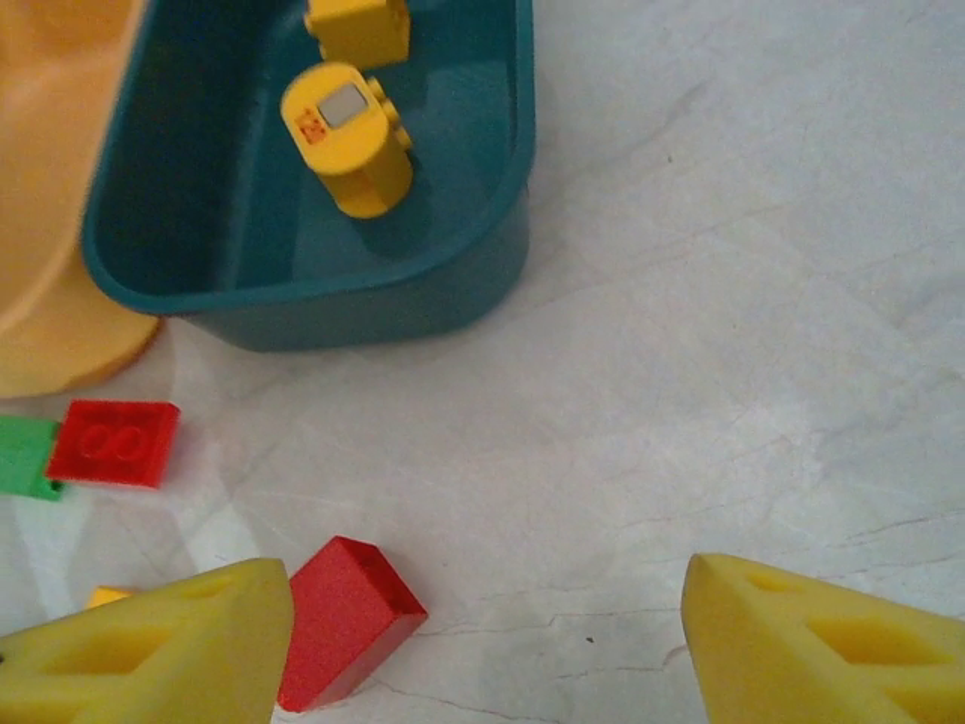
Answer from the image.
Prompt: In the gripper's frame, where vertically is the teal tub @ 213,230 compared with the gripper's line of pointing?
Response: Up: 9 mm.

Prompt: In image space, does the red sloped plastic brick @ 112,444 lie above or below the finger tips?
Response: Above.

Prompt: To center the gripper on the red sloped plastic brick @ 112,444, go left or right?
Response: Left.

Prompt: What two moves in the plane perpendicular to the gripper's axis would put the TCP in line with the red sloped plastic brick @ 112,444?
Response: Left: 141 mm / down: 54 mm.

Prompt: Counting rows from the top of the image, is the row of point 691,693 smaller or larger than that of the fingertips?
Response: Larger.

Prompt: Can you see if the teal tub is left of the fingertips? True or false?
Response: True.

